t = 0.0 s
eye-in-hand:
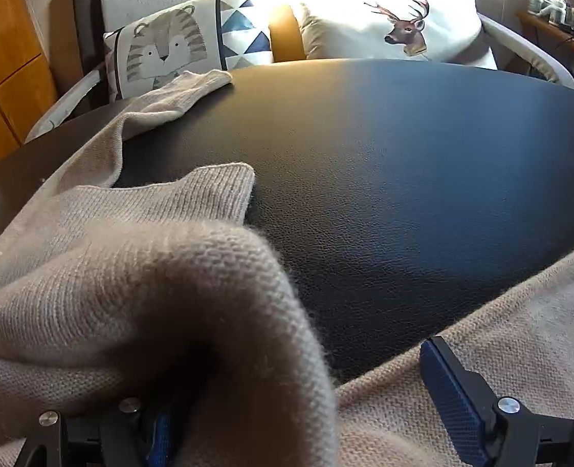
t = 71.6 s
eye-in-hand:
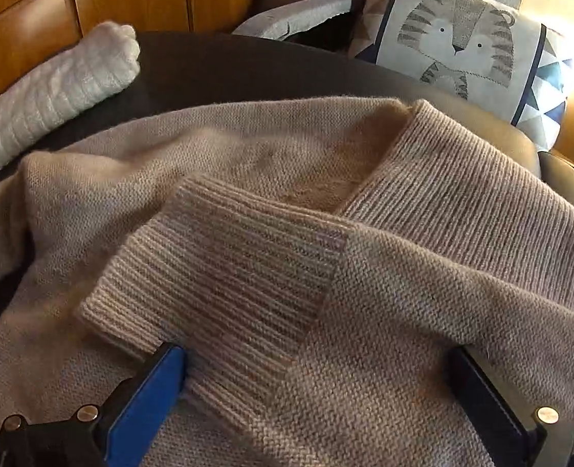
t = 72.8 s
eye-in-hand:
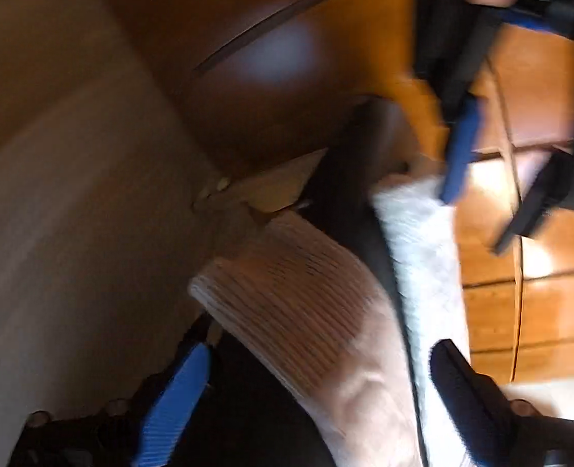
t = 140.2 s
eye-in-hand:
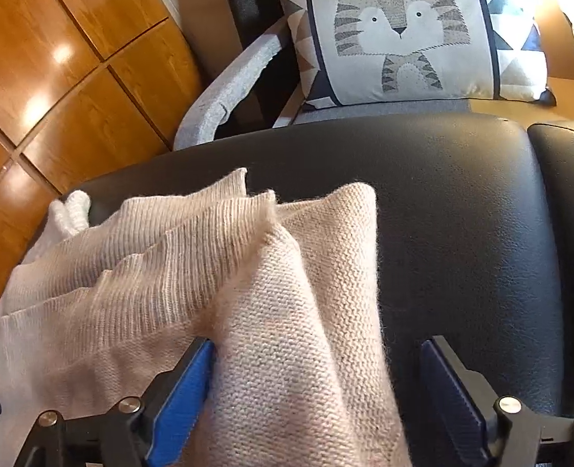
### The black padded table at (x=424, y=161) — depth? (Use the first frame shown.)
0.215 m

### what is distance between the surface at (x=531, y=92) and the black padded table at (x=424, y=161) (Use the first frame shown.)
0.261 m

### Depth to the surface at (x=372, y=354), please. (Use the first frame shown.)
0.134 m

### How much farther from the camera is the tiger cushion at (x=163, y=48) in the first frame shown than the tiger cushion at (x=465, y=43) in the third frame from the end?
0.213 m

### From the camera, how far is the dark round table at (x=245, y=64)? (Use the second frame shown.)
0.286 m

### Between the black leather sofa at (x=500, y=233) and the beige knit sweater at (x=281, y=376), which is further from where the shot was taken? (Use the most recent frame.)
the black leather sofa

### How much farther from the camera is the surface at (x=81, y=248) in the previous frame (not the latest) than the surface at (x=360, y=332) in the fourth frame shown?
0.404 m

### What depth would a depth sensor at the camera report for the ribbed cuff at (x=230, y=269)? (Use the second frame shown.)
0.119 m

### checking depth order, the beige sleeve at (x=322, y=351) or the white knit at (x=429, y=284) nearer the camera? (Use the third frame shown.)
the beige sleeve

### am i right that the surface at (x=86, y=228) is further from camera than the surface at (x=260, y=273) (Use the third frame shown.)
yes

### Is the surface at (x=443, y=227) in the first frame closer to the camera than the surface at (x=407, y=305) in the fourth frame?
no

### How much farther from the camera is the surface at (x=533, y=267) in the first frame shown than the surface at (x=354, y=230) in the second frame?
0.029 m

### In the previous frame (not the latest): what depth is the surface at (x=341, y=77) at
0.585 m

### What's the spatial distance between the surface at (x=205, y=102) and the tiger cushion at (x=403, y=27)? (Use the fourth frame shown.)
0.368 m

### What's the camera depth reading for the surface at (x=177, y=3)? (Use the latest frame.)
0.925 m

